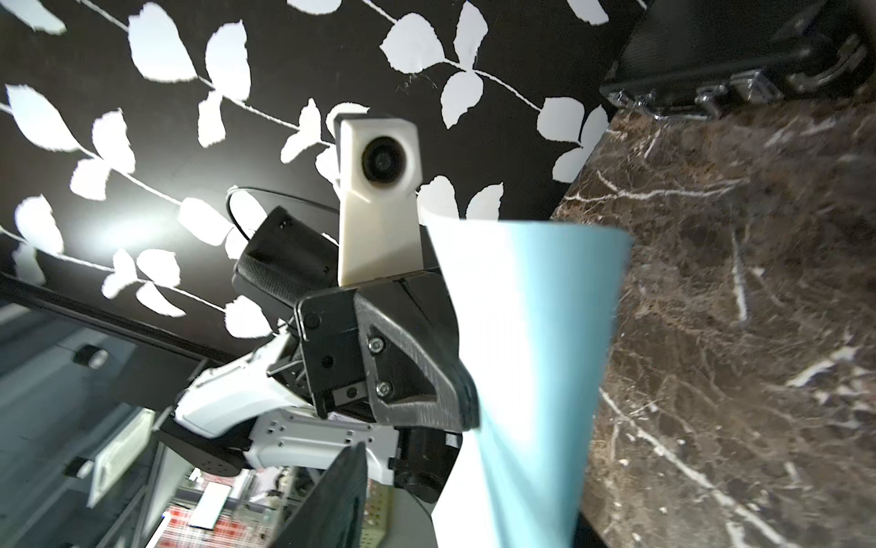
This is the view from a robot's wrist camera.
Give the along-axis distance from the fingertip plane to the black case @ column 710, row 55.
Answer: 0.311 meters
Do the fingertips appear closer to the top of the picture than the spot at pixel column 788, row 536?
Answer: Yes
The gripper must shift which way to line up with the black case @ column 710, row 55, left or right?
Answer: Right
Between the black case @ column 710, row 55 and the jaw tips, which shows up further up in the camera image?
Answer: The black case @ column 710, row 55
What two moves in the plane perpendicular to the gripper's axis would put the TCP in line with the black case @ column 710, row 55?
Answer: 0.275 meters right / 0.140 meters up
